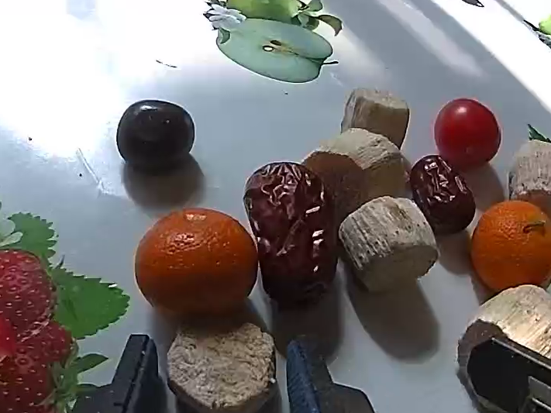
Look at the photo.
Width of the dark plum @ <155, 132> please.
2.7 centimeters
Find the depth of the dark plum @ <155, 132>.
15.5 centimeters
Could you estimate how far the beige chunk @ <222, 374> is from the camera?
11.1 centimeters
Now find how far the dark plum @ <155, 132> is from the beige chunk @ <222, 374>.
8.3 centimeters
